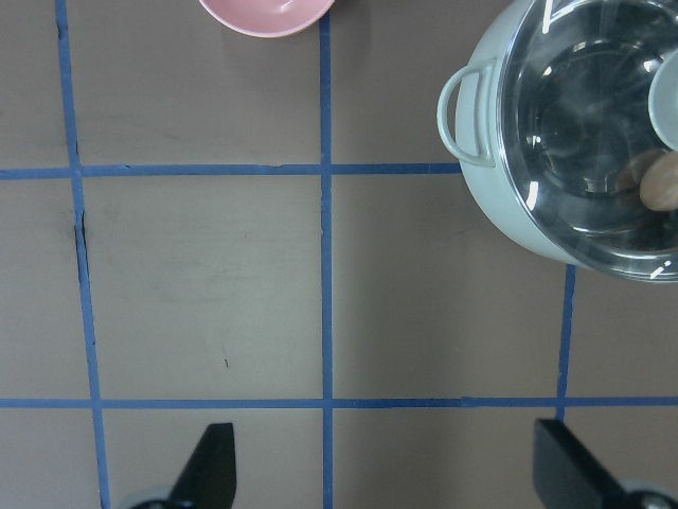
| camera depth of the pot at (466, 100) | 14.8 in. |
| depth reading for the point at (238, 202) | 18.6 in. |
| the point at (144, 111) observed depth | 18.1 in. |
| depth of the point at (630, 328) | 19.3 in. |
